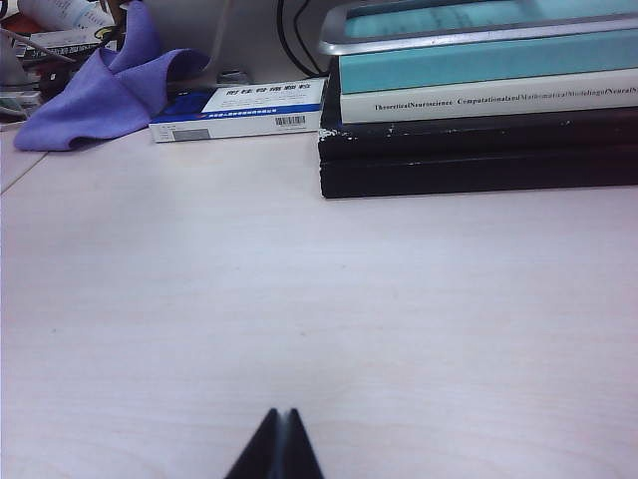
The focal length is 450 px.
State whether the small white box at pixel column 244, row 111 appears left or right of the gripper. -> left
Teleop check — nudging the hand 20 cm forward, would it still be short of the small white box at pixel column 244, row 111? (Y/N) -> Y
